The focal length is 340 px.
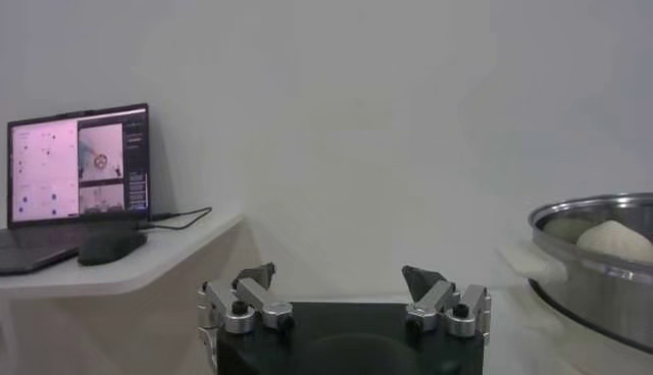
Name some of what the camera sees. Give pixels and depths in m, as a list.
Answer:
- laptop (77, 167): 0.740 m
- baozi (617, 238): 0.397 m

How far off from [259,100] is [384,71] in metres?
0.259

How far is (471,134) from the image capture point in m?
0.643

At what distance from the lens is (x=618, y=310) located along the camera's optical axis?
0.280 meters

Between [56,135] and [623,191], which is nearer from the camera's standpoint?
[623,191]

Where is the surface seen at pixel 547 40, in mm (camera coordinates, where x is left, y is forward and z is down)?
(-395, 598, -268)

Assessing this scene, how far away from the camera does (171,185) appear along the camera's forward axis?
0.759 metres

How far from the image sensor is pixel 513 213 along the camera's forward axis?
0.652m

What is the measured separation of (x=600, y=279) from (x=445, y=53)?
477 millimetres

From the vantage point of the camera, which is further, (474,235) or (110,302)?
(110,302)

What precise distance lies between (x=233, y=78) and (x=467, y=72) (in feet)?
1.535

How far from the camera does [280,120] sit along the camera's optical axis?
27.47 inches

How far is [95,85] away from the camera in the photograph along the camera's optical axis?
29.81 inches

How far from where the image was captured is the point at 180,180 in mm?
754

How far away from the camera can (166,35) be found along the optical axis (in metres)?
0.711

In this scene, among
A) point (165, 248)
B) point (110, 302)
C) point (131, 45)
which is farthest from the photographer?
point (110, 302)

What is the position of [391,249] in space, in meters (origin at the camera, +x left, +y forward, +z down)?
(-0.132, 0.699, 0.125)

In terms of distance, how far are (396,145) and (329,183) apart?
157mm
